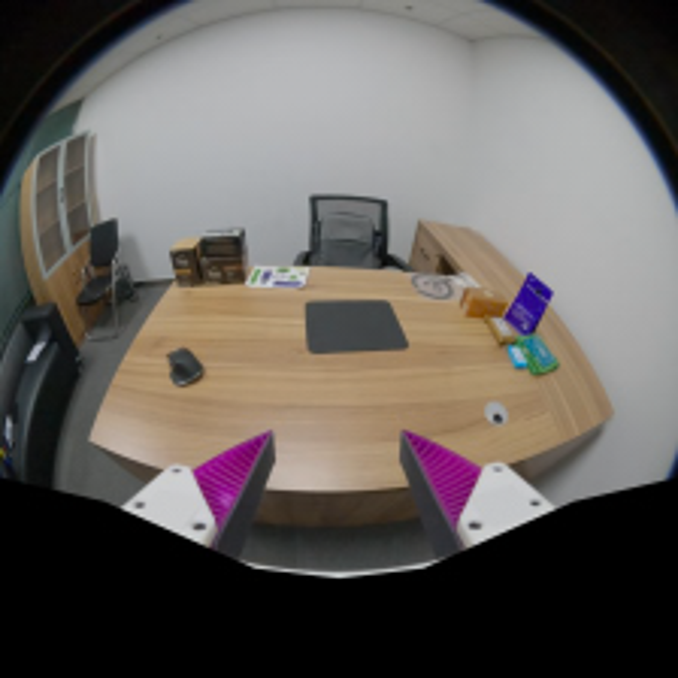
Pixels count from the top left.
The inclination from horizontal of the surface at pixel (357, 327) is 0°.
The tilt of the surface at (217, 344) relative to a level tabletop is 0°.
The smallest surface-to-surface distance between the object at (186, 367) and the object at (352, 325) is 10 in.
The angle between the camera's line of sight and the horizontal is 43°.
